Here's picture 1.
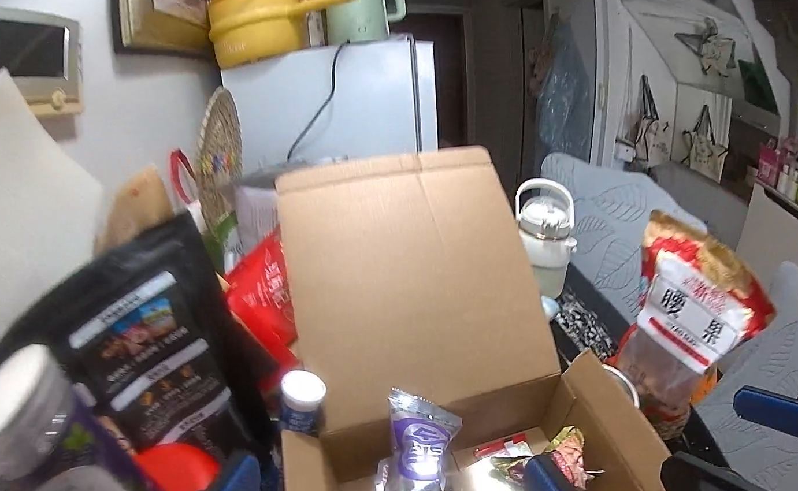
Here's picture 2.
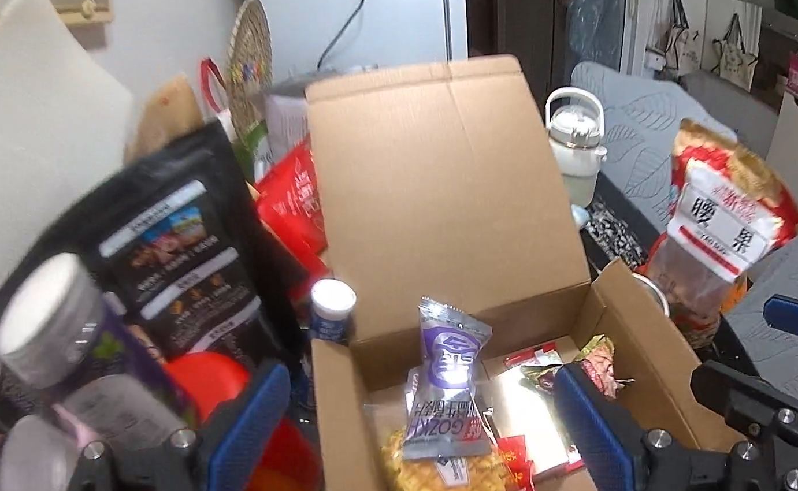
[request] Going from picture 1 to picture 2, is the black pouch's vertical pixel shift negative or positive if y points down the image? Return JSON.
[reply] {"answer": "negative"}
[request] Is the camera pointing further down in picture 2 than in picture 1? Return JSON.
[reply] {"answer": "yes"}
